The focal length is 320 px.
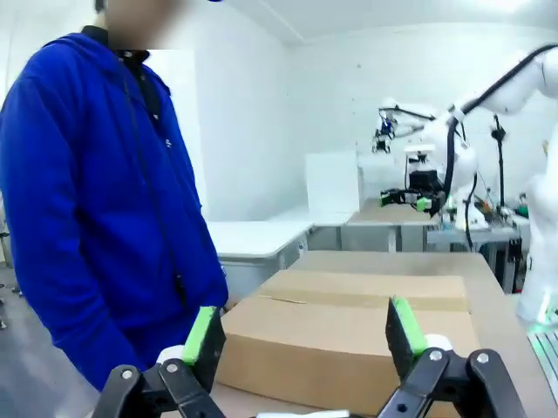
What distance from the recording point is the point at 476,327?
47.5 centimetres

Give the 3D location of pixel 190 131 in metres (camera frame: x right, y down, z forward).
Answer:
(-0.561, -0.525, 1.908)

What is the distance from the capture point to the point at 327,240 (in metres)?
2.748

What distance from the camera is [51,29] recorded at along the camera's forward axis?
130.2 centimetres

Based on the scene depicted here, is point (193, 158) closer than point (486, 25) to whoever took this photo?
Yes

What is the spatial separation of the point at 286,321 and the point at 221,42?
2.319 meters

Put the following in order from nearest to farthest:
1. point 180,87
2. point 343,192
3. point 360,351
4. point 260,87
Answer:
point 360,351, point 180,87, point 343,192, point 260,87

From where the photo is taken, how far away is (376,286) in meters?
0.496

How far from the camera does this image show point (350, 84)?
3.096 m

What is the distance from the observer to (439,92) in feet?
9.027

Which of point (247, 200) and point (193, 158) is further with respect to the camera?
point (247, 200)

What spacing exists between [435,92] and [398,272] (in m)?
2.717

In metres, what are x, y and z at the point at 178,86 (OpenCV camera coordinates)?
(-0.643, -0.813, 1.841)

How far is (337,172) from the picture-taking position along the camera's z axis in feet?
7.229

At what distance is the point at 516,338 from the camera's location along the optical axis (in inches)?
15.94

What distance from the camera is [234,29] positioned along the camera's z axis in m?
2.306

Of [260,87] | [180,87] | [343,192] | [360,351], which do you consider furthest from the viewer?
[260,87]

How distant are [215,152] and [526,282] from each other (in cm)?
188.6

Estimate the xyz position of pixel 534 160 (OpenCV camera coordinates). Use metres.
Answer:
(2.524, -0.524, 2.355)

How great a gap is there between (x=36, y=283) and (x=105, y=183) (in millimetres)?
170

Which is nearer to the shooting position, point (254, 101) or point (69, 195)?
point (69, 195)

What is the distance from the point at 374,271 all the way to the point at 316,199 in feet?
4.836

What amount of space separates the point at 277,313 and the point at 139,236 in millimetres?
233
